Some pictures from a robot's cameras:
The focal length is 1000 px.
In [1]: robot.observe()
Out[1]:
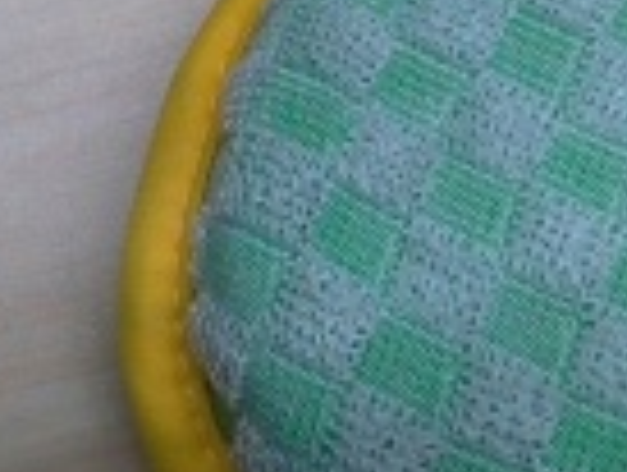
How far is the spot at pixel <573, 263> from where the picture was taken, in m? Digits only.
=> 0.133
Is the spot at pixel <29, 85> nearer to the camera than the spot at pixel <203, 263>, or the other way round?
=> spot at pixel <203, 263>
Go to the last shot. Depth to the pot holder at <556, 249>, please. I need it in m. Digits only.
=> 0.133
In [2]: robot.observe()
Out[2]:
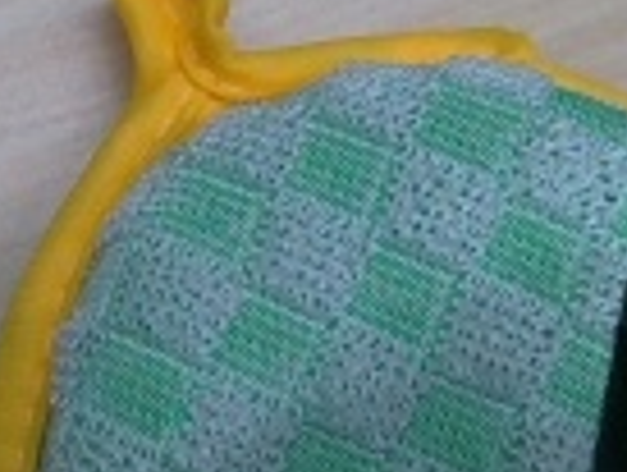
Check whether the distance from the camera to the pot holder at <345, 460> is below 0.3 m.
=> Yes
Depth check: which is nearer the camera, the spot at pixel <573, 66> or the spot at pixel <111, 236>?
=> spot at pixel <111, 236>
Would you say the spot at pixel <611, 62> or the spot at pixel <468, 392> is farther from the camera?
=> spot at pixel <611, 62>
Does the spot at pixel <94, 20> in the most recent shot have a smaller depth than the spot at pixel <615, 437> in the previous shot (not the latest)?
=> No
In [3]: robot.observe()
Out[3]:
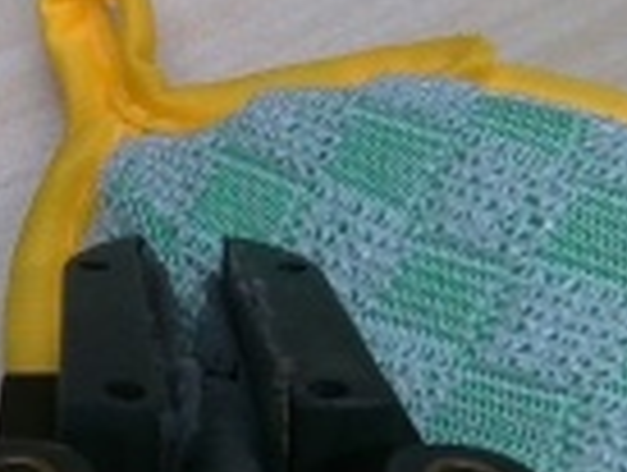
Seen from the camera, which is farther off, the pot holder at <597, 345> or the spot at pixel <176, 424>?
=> pot holder at <597, 345>
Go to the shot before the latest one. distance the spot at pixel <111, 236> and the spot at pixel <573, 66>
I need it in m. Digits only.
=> 0.085
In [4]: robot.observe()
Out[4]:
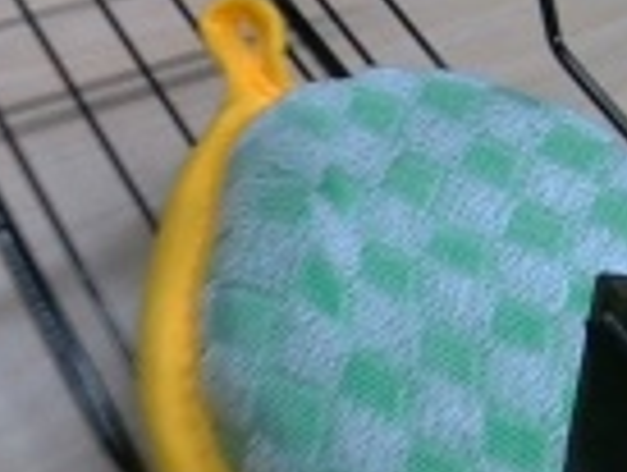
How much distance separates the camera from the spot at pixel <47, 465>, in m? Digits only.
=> 0.199
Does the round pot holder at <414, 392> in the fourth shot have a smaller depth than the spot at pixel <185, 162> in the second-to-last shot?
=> No
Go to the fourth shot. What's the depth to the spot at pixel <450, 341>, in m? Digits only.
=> 0.167
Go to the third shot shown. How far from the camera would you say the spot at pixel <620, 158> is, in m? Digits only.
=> 0.110
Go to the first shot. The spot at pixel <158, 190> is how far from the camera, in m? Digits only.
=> 0.137
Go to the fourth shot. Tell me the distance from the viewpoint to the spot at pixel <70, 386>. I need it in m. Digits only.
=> 0.208
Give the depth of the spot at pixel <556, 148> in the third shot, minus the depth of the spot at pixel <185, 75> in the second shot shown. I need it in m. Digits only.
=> -0.029
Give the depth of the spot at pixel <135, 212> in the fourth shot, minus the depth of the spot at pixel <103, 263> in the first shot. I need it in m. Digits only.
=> 0.088
